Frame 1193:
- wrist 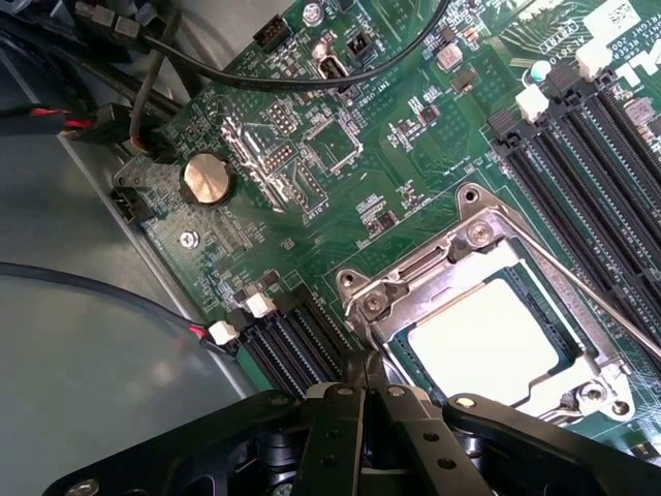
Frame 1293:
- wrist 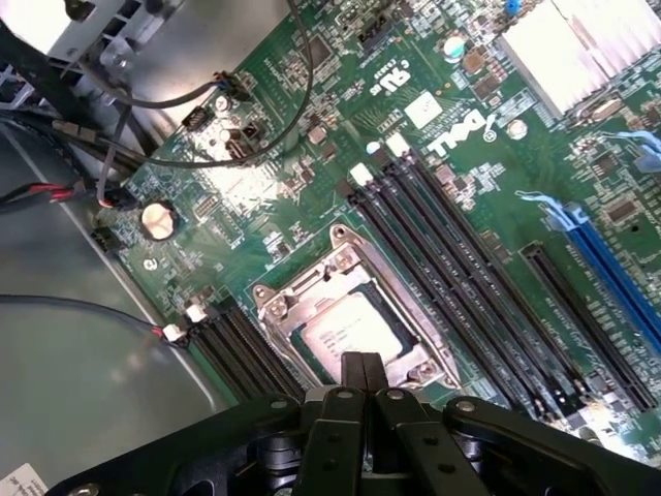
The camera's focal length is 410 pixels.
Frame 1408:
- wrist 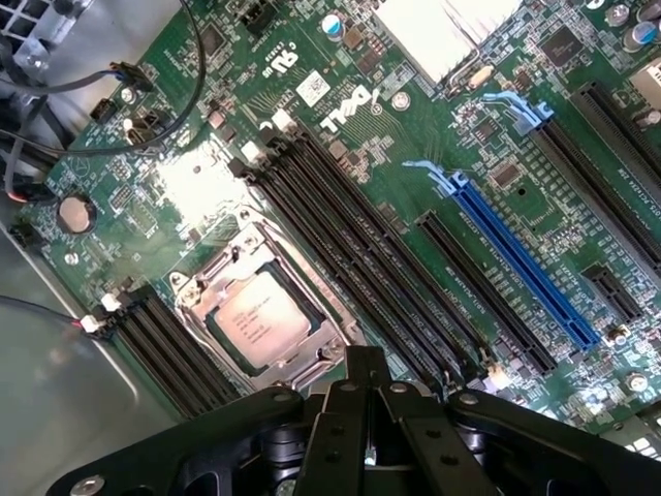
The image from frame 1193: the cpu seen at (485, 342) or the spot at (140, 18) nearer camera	the cpu seen at (485, 342)
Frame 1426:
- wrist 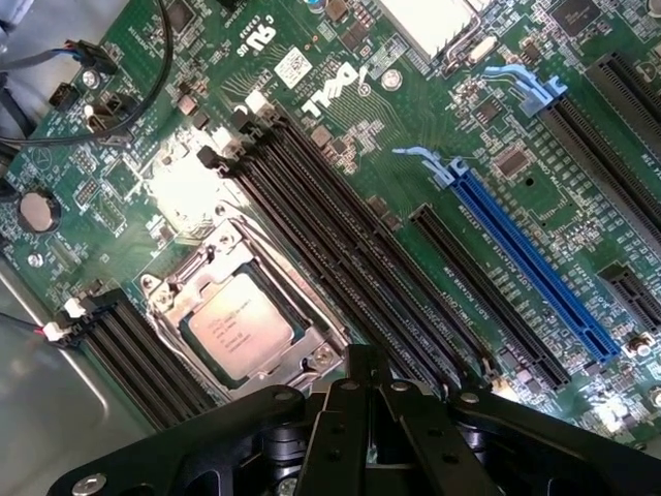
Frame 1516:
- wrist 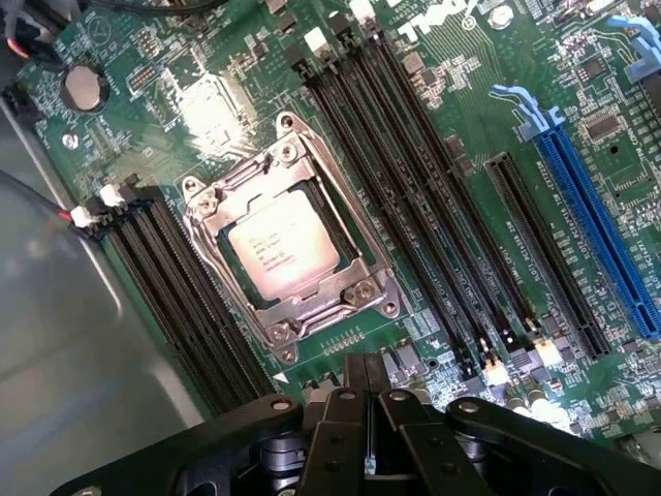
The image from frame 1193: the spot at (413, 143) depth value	148 mm
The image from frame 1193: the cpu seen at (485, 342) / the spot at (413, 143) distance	77 mm
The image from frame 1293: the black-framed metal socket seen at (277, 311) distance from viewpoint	217 mm
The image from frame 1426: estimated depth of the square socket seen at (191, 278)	191 mm
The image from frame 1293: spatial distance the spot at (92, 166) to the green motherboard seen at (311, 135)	151 mm
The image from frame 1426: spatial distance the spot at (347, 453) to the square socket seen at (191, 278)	135 mm
